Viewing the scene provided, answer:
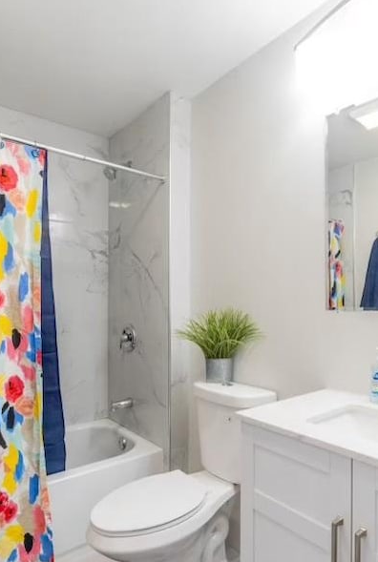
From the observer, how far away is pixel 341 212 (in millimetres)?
1383

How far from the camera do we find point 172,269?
2.10 m

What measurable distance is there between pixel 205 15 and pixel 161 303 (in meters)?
1.30

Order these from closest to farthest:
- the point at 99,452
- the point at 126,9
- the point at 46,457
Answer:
the point at 126,9, the point at 46,457, the point at 99,452

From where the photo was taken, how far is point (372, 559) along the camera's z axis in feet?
2.57

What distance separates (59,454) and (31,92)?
1878mm

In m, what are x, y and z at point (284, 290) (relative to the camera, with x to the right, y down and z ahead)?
(0.40, 0.04, 1.60)

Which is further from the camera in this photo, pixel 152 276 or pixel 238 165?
pixel 152 276

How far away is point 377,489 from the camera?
782mm

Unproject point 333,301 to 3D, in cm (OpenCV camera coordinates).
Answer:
(53, 8, 140)

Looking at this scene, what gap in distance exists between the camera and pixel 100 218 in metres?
2.74

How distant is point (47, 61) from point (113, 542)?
6.65ft

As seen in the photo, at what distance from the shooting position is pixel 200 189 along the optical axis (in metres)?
2.10

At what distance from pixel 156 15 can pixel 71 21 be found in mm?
343

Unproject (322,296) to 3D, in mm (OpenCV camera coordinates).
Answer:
(505, 59, 1450)

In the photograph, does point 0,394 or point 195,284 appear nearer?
point 0,394

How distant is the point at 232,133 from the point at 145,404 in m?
1.52

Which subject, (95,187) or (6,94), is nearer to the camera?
(6,94)

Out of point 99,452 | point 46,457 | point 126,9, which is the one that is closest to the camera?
point 126,9

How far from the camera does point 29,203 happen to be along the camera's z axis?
181 cm

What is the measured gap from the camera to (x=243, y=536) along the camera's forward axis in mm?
1110

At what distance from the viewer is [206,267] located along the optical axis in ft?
6.69

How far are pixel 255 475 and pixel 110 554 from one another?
59cm
